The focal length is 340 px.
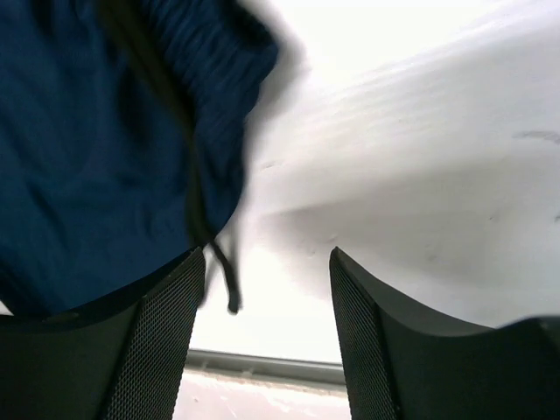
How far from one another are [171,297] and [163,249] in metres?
0.150

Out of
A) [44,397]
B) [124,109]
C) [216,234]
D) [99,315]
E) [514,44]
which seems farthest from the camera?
[216,234]

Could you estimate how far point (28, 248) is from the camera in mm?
332

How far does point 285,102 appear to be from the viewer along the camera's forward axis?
154mm

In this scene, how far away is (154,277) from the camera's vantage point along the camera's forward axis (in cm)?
10.6

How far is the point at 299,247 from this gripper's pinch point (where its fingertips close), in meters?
0.052

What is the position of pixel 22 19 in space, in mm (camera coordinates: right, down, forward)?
(-137, -104, 181)

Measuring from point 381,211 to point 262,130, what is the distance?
0.228ft

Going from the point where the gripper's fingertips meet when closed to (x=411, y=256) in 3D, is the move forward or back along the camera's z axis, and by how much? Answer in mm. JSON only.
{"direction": "forward", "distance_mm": 23}

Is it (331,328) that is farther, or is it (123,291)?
(331,328)

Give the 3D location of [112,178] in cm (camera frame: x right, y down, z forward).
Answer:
(-10.4, -2.3, 21.1)

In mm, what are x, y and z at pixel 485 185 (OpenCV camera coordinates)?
(84, -12, 140)

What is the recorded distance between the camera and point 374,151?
0.494 feet

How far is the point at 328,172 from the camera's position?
165 millimetres

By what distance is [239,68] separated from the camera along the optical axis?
12.7 cm

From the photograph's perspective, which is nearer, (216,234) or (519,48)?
(519,48)

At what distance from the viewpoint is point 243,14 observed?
0.439 ft

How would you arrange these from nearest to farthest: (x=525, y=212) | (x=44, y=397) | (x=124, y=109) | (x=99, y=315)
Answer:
(x=44, y=397)
(x=99, y=315)
(x=525, y=212)
(x=124, y=109)

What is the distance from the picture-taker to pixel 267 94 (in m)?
0.155

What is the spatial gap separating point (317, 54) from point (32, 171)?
9.24 inches

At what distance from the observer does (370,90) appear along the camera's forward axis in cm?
13.7

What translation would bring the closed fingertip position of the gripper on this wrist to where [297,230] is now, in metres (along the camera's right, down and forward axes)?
(0.016, -0.008, 0.043)

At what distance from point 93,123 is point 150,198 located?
5.5cm

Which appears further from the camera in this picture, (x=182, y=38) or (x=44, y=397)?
(x=182, y=38)

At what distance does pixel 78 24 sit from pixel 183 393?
362mm

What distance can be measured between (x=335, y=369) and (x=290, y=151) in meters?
0.174

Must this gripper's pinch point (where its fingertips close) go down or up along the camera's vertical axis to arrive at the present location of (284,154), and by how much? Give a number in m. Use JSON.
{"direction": "up", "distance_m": 0.046}
